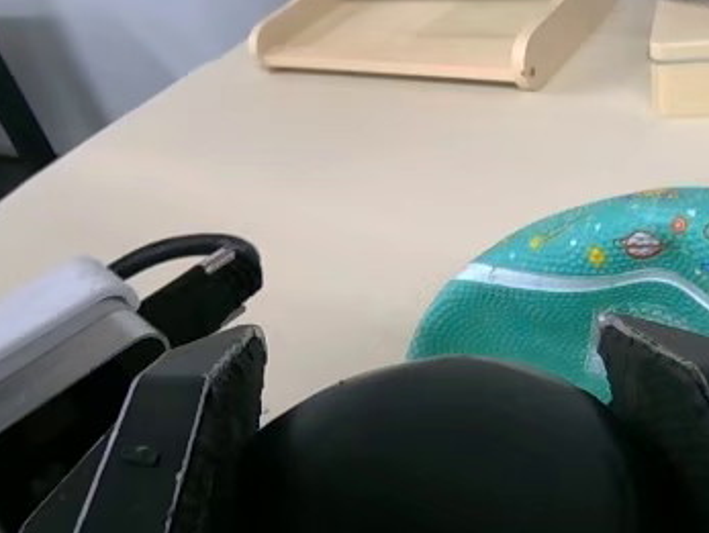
1. From where this photo was taken, how far away is the spot at pixel (x=652, y=393) in millimetres? Roughly is fine.
roughly 79mm
2. From where this photo was taken, how far away is the spot at pixel (x=513, y=370) in millimetres? Roughly is fine.
roughly 88mm
3. From where this photo was taken, how far away is the spot at pixel (x=401, y=429) in millimetres? Roughly is fine.
roughly 78mm
4. From where this photo was taken, how far away is the spot at pixel (x=25, y=348) in millimetres? Roughly is fine.
roughly 146mm
5. From where this photo was taken, how far away is the spot at pixel (x=72, y=489) in millimetres? Roughly is fine.
roughly 64mm
6. From where this photo was taken, how far away is the spot at pixel (x=11, y=523) in millimetres? Roughly is fine.
roughly 146mm
